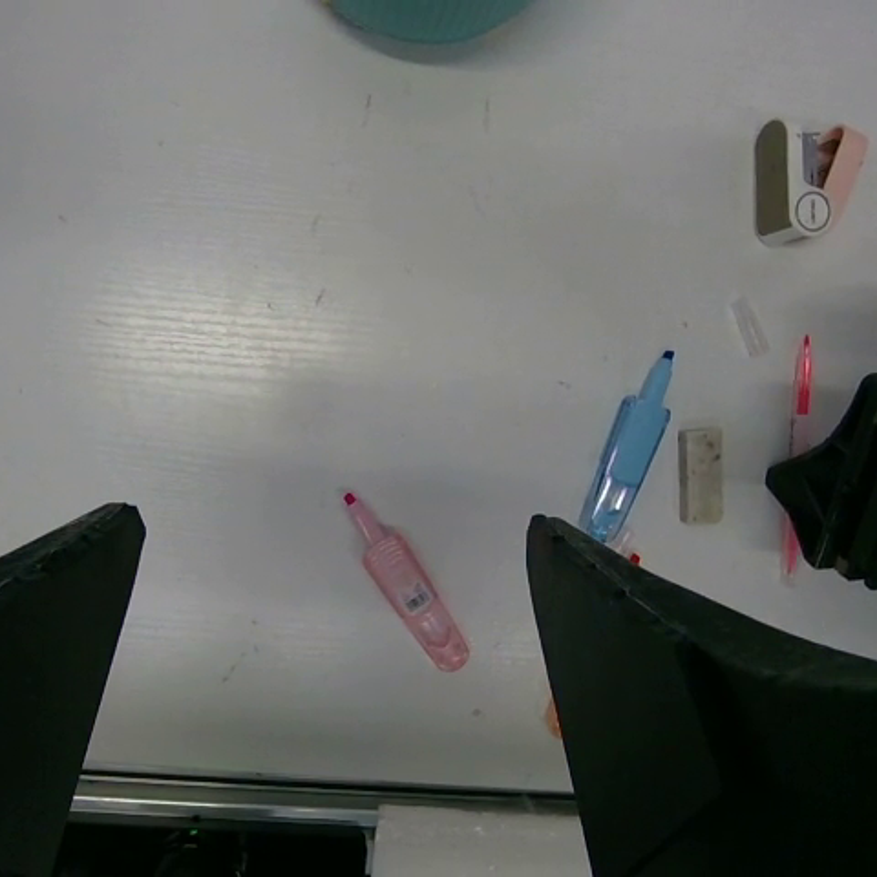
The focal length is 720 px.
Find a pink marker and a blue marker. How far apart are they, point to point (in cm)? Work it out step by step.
Pink marker: at (388, 558), depth ≈ 39.2 cm
Blue marker: at (640, 424), depth ≈ 39.4 cm
Difference in the image plane ≈ 15.7 cm
Depth difference = 39.4 − 39.2 = 0.2 cm
Straight-line distance = √(difference in the image plane² + depth difference²) = √(15.7² + 0.2²) = 15.7 cm
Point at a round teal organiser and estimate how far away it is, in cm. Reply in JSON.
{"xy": [408, 26], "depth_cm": 34.2}
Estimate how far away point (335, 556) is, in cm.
40.0
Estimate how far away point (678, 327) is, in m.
0.403
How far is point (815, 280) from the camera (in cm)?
40.6
